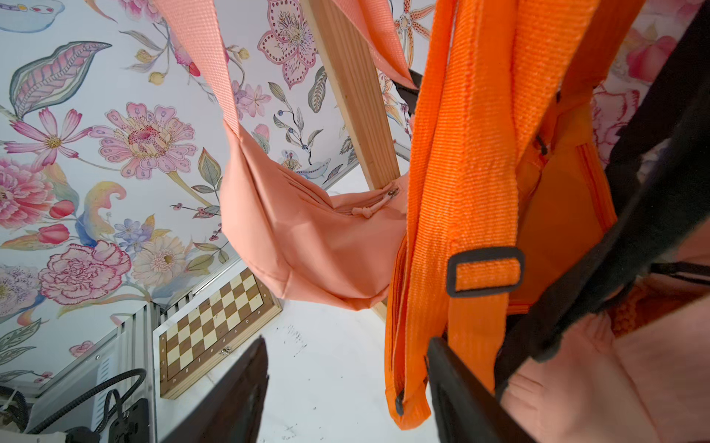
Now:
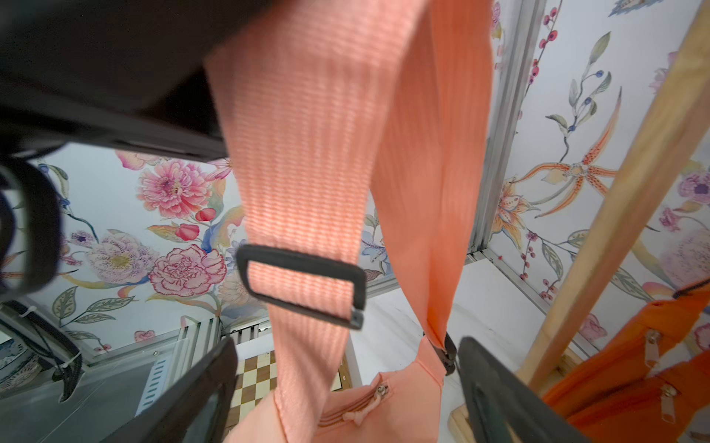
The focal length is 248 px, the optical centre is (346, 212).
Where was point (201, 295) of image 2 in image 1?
[118, 289]
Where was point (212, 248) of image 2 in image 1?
[96, 240]
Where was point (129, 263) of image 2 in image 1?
[7, 289]
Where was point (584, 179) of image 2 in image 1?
[412, 29]
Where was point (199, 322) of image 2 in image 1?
[133, 314]
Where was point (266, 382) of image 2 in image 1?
[199, 330]
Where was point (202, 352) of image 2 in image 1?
[144, 337]
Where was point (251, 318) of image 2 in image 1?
[186, 289]
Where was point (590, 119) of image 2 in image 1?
out of view
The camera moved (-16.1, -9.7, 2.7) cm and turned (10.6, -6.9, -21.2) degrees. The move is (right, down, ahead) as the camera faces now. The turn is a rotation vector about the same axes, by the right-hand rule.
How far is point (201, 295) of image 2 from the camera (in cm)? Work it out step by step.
Match in image 1: (118, 289)
Lens distortion: small
With the camera's turn undone = (118, 289) rotated by (-10.6, 6.9, 21.2) degrees = (141, 251)
Disparity in x = 141 − 201 = -60 px
Pixels from centre = 141 − 346 = -205 px
Depth = (focal length × move right − pixels from centre × move ahead) / disparity = (248 × (-16.1) − (-205) × 2.7) / (-60) = (-3992.8 − (-553.5)) / (-60) = -3439.3 / (-60) = 57.3 cm
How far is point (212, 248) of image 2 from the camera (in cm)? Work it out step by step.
Match in image 1: (96, 240)
Lens distortion: small
With the camera's turn undone = (96, 240) rotated by (-10.6, 6.9, 21.2) degrees = (147, 202)
Disparity in x = 147 − 212 = -65 px
Pixels from centre = 147 − 346 = -199 px
Depth = (focal length × move right − pixels from centre × move ahead) / disparity = (248 × (-16.1) − (-199) × 2.7) / (-65) = (-3992.8 − (-537.3)) / (-65) = -3455.5 / (-65) = 53.2 cm
